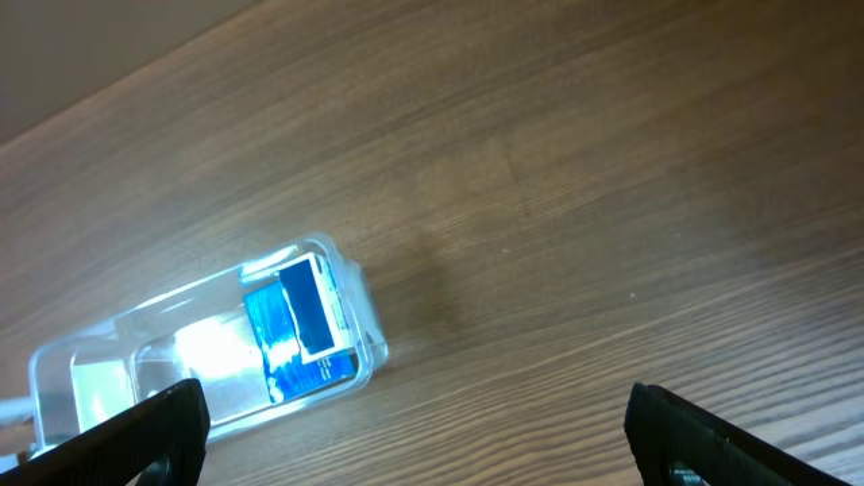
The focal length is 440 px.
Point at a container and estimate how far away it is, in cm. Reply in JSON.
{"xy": [218, 332], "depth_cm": 47.4}
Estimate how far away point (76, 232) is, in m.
0.54
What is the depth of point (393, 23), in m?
0.49
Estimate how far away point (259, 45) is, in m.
0.52
